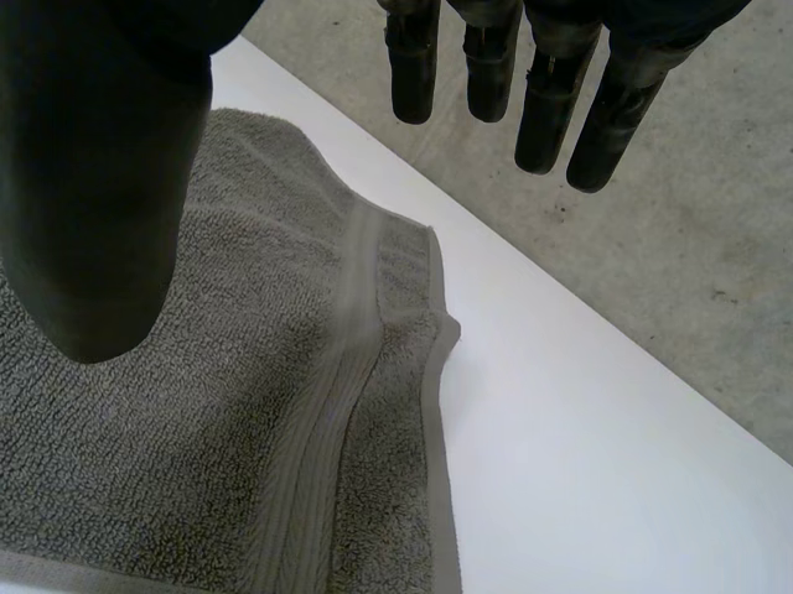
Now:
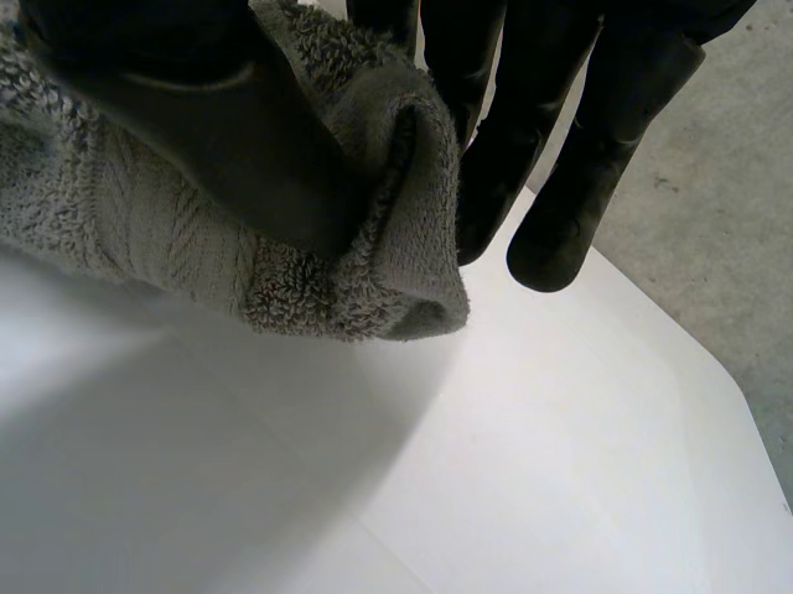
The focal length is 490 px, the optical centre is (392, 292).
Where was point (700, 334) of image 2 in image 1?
[779, 447]
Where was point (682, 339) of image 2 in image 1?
[758, 456]
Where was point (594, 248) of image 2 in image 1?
[653, 357]
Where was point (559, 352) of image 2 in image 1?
[626, 515]
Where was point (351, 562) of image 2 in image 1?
out of view
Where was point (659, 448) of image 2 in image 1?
out of view
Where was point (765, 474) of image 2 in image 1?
out of view
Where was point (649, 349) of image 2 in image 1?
[722, 482]
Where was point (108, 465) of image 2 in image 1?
out of view
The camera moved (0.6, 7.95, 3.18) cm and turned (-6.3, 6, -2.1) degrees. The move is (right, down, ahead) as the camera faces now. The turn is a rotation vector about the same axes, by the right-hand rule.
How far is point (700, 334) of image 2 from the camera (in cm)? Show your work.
Same point in image 1: (779, 447)
Lens distortion: small
With the camera's turn undone = (779, 447) rotated by (6.3, -6, 2.1) degrees = (688, 393)
Parallax in y = 393 - 334 = 59 px
Pixels from centre = 393 - 292 = 101 px
Depth = (focal length × move down - pixels from centre × move ahead) / parallax = (490 × 7.95 - 101 × 3.18) / 59 = (3895.5 - 321.18) / 59 = 3574.32 / 59 = 60.6 cm
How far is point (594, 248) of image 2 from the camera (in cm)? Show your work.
Same point in image 1: (653, 357)
Lens distortion: small
With the camera's turn undone = (653, 357) rotated by (6.3, -6, 2.1) degrees = (587, 309)
Parallax in y = 309 - 248 = 61 px
Pixels from centre = 309 - 292 = 17 px
Depth = (focal length × move down - pixels from centre × move ahead) / parallax = (490 × 7.95 - 17 × 3.18) / 61 = (3895.5 - 54.06) / 61 = 3841.44 / 61 = 63.0 cm
